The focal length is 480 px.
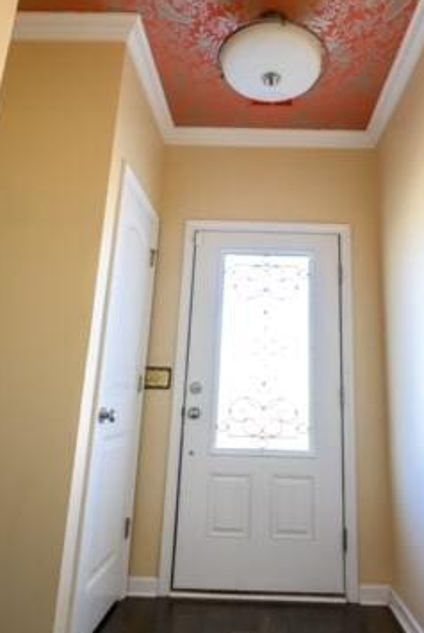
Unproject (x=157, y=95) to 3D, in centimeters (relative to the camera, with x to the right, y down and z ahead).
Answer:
(-30, -124, 262)

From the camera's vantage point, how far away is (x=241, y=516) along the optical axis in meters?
2.72

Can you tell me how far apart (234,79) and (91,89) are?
630 mm

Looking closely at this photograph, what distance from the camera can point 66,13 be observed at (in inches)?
82.3

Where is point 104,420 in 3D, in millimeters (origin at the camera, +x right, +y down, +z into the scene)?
(-449, 432, 2167)

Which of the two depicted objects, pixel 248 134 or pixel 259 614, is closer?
pixel 259 614

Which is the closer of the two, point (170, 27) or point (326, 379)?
point (170, 27)

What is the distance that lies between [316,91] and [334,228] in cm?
81

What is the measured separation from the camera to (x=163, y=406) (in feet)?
9.33

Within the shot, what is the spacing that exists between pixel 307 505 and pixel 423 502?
0.75 meters

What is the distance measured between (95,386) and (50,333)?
28cm

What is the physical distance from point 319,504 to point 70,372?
1.59 metres

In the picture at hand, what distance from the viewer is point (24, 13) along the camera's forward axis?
82.5 inches

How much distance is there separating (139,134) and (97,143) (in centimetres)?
50

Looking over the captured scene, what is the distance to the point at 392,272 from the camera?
255 centimetres

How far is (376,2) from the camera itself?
187 centimetres

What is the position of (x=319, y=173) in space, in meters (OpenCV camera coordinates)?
(0.69, -0.93, 2.97)

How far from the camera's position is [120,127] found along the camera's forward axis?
2112 millimetres

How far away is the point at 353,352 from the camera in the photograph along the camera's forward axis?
277 cm

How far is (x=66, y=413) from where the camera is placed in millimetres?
1875

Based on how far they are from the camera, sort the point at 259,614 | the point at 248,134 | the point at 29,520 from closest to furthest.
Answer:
the point at 29,520 → the point at 259,614 → the point at 248,134

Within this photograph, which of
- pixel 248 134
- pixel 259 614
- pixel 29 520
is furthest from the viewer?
pixel 248 134
